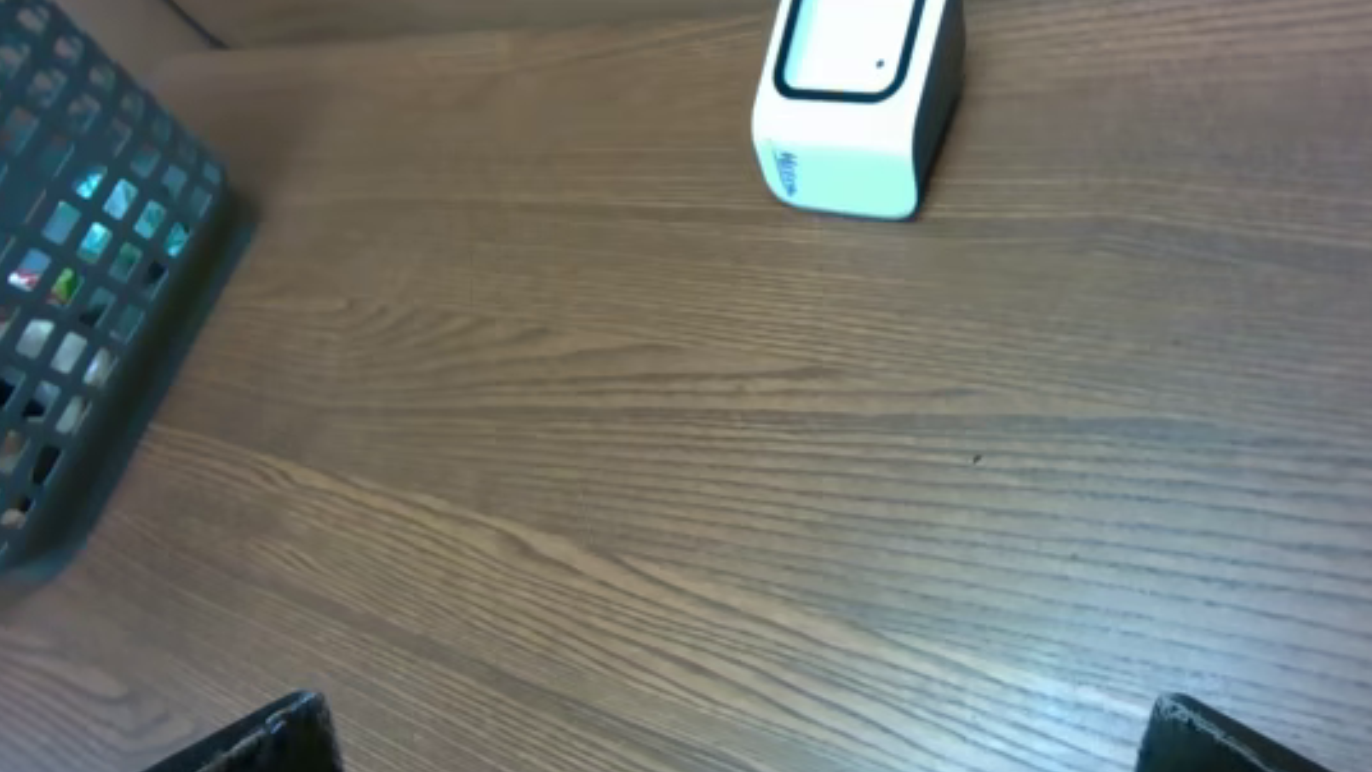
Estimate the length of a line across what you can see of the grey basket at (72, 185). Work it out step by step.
Actual size ≈ 33.8 cm
Edges: (76, 31), (76, 540)
Size in pixels = 540 - 31 = 509 px
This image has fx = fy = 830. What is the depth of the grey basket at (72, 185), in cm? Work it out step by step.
Distance from the camera = focal length * actual size / size in pixels = 830 * 33.8 / 509 = 55.1 cm
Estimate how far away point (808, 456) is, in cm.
40.8
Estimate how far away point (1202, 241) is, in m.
0.38
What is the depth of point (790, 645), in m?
0.37
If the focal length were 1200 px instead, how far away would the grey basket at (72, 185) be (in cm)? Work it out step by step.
Distance from the camera = focal length * actual size / size in pixels = 1200 * 33.8 / 509 = 79.7 cm
